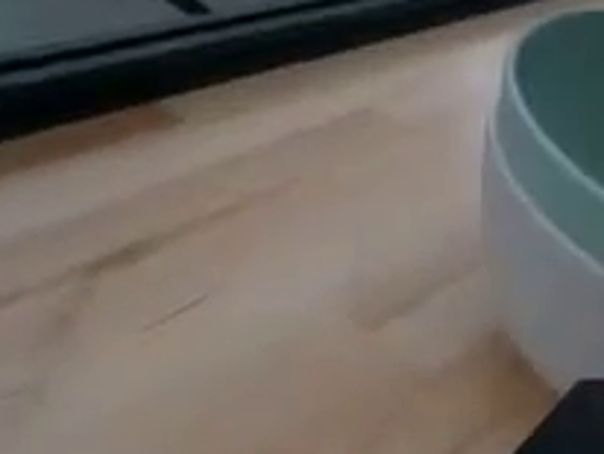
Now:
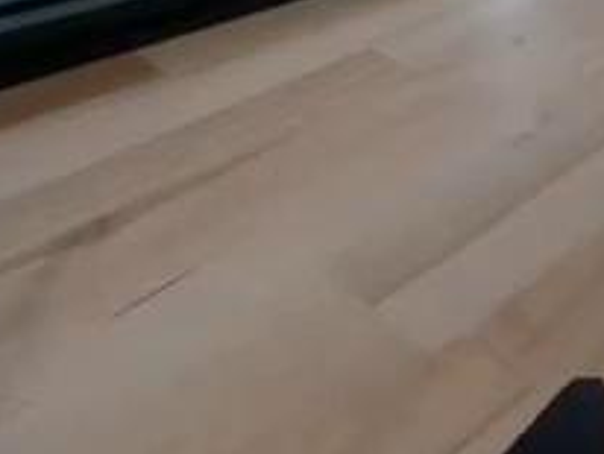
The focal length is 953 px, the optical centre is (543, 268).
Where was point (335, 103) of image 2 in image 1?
[337, 154]
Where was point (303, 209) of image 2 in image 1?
[308, 245]
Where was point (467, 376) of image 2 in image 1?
[459, 396]
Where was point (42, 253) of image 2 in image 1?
[71, 276]
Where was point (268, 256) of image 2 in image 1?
[276, 285]
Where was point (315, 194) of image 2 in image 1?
[319, 233]
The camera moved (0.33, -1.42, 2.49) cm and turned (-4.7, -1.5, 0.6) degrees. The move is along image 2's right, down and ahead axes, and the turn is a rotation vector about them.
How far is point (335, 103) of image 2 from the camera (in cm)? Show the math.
In image 1: (337, 154)
Lens distortion: small
Without the rotation = (337, 154) rotated by (4.7, 1.5, -0.6) degrees = (359, 77)
Disparity in y = 77 - 103 = -26 px
Pixels from centre = 77 - 268 = -191 px
Depth = (focal length * move down - pixels from centre * move ahead) / disparity = (953 * (-1.42) - (-191) * 2.49) / (-26) = (-1353.26 - (-475.59)) / (-26) = -877.67 / (-26) = 33.8 cm
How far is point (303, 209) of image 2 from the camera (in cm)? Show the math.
In image 1: (308, 245)
Lens distortion: small
Without the rotation = (308, 245) rotated by (4.7, 1.5, -0.6) degrees = (333, 169)
Disparity in y = 169 - 209 = -40 px
Pixels from centre = 169 - 268 = -99 px
Depth = (focal length * move down - pixels from centre * move ahead) / disparity = (953 * (-1.42) - (-99) * 2.49) / (-40) = (-1353.26 - (-246.51)) / (-40) = -1106.75 / (-40) = 27.7 cm
